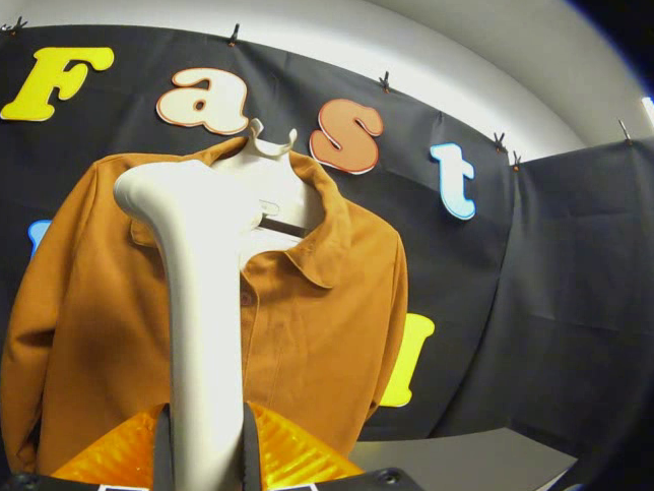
how far is the surface at 484,229 from the white garment steamer seen at 202,319 in real life Looks like 1.107 metres.
how far is the surface at 49,242 from the brown shirt seen at 324,319 in real life Looks like 0.299 metres.
how far is the surface at 367,314 from the hanging shirt seen at 121,309 in real life Looks like 0.258 metres.
how far is the surface at 47,136 from the surface at 199,294 in real life Looks like 0.777 metres.
how far is the surface at 319,323 from the surface at 23,209 in real life Looks like 0.672 metres.
Which of the white garment steamer seen at 202,319 and the hanging shirt seen at 121,309 is at the front, depth-wise? The white garment steamer is closer to the camera.
Okay, the brown shirt seen at 324,319 versus the surface at 484,229: which one's closer to the camera? Pretty sure it's the brown shirt seen at 324,319.
